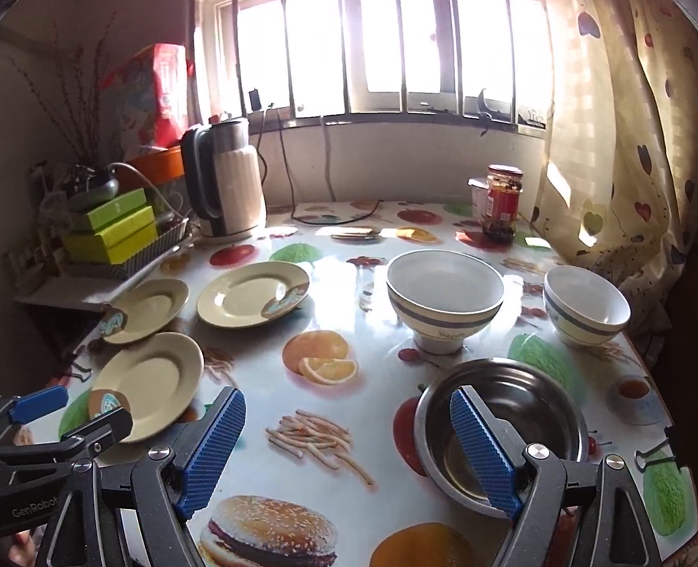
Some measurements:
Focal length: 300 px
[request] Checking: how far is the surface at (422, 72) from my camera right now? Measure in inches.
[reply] 25.3
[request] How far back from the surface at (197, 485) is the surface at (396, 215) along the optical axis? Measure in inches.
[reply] 22.1
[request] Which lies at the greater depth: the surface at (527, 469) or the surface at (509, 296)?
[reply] surface at (509, 296)
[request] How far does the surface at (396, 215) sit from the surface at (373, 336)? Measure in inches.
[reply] 15.1
